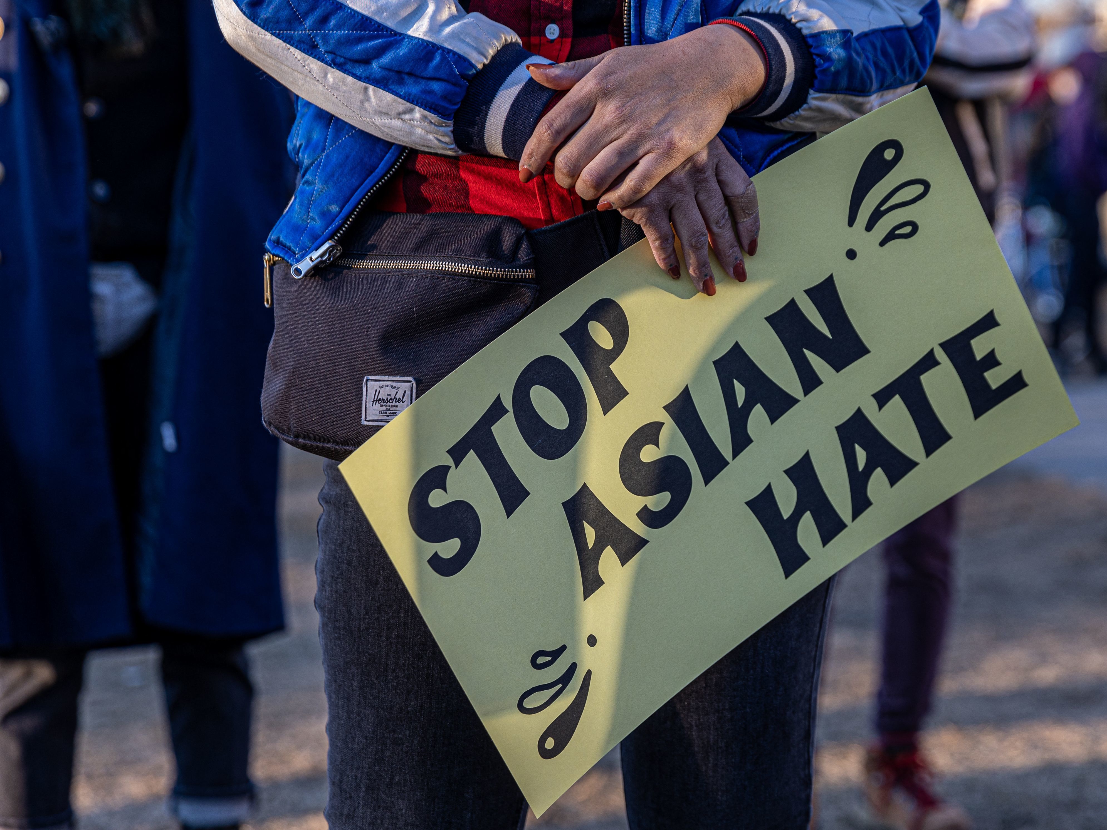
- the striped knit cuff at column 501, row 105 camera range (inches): 41
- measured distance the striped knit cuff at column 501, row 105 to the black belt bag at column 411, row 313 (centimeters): 15
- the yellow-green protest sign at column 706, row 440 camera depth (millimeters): 1095
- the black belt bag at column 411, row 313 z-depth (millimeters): 1066
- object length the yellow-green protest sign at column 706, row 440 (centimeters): 45
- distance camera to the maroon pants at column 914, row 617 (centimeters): 199
